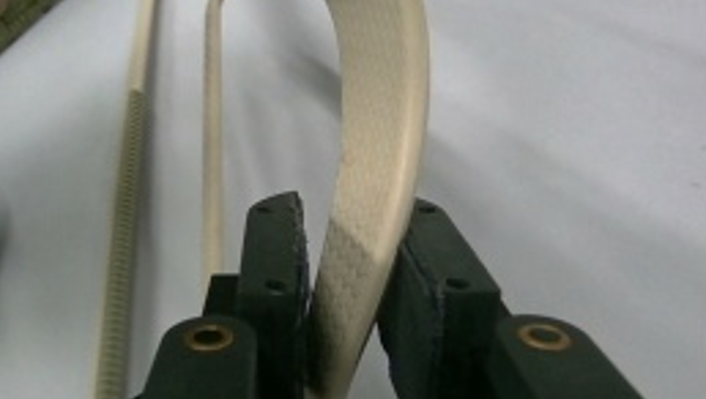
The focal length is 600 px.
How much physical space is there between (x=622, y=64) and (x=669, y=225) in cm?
4.7

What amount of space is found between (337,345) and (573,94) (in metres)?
0.100

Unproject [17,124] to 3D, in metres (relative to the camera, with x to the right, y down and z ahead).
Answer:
(-0.151, -0.034, 0.253)

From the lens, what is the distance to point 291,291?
7.7 centimetres

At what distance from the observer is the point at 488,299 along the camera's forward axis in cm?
7.5

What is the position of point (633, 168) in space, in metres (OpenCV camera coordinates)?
(0.062, -0.007, 0.139)

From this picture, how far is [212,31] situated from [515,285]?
0.510 feet

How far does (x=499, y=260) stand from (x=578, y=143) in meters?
0.035

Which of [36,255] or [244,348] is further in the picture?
[36,255]

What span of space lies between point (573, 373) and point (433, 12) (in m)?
0.147

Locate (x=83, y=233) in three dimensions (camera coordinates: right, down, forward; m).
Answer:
(-0.094, 0.012, 0.198)

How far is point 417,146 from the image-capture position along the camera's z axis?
3.27 inches

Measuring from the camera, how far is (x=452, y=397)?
3.03 inches

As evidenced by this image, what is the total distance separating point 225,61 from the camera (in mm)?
218

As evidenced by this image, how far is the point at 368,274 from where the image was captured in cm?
8.6

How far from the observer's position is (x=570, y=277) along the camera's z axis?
13.0 cm

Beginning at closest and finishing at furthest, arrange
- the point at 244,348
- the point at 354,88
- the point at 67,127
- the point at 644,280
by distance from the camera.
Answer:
the point at 244,348 → the point at 354,88 → the point at 644,280 → the point at 67,127

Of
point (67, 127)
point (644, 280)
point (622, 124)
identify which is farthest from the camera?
point (67, 127)

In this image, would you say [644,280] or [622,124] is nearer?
[644,280]

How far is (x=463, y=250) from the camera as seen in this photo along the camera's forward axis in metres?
0.084

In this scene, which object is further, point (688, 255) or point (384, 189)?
point (688, 255)

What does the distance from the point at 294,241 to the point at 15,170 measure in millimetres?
197

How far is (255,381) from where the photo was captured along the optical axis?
0.064 m
